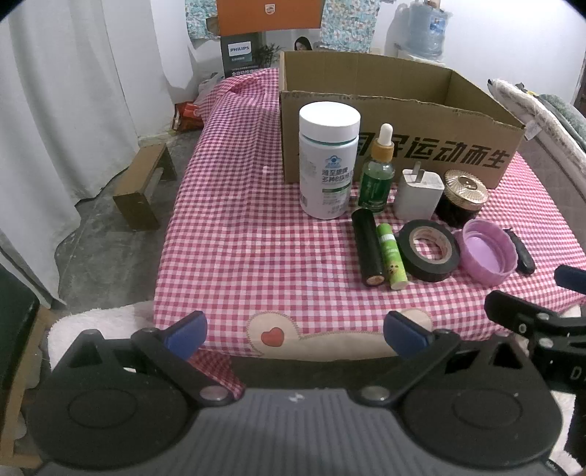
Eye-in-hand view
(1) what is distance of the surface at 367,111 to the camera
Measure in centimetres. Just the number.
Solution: 24
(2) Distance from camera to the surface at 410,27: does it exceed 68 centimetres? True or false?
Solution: true
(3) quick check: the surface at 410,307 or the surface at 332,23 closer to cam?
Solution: surface at 410,307
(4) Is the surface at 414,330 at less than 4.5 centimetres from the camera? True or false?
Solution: false
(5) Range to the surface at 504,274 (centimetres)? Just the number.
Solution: 21
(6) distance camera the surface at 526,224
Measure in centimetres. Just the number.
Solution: 28
